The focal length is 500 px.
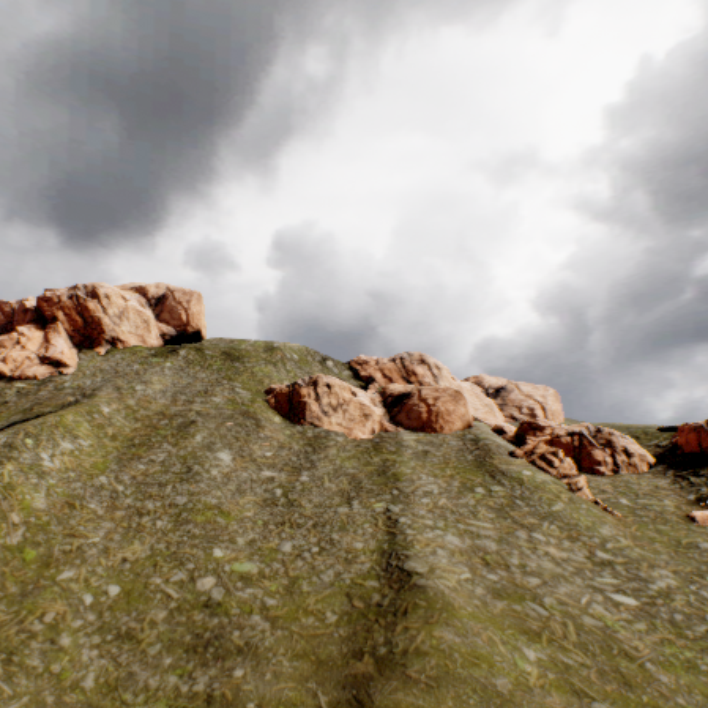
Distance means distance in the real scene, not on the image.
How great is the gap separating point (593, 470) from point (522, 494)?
543 inches

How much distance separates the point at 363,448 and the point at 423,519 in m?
15.4

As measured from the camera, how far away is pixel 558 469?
47844 mm

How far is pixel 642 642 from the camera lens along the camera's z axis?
2661 centimetres

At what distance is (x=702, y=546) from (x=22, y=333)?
80842mm

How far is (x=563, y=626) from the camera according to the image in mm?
26861

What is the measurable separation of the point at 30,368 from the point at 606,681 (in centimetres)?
7068

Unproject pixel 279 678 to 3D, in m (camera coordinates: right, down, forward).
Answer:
(-3.51, 15.38, 22.25)

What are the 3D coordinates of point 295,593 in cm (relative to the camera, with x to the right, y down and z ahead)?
(-356, 1448, 2887)

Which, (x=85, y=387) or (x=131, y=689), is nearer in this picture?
(x=131, y=689)

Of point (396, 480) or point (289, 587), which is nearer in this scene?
point (289, 587)

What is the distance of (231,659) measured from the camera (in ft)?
77.2

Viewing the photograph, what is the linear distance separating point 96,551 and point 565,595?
29.8 m

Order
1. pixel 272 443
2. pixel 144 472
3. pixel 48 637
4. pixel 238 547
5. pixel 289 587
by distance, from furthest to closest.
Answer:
pixel 272 443
pixel 144 472
pixel 238 547
pixel 289 587
pixel 48 637

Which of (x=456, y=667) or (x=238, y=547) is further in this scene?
(x=238, y=547)

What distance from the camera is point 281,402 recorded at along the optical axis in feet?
205

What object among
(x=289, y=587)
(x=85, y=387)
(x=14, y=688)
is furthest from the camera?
(x=85, y=387)

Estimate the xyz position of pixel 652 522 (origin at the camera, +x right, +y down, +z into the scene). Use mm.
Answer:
(22709, 13341, 41010)

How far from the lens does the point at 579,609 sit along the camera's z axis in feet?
94.4

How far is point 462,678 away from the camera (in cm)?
2194

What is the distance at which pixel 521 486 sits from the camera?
143 feet

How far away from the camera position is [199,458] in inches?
1799

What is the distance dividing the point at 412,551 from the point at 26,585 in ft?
79.1
